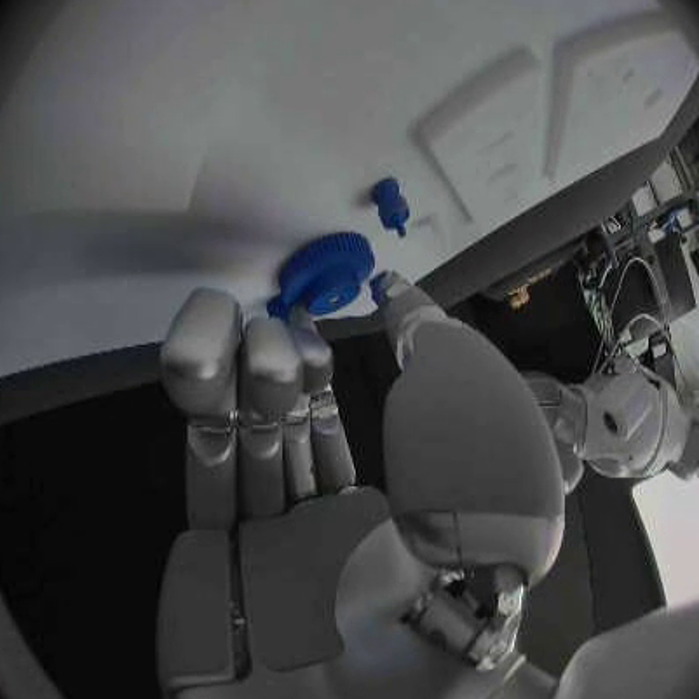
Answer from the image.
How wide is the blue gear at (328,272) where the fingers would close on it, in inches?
1.6 inches
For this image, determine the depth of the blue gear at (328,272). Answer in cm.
12.6 centimetres
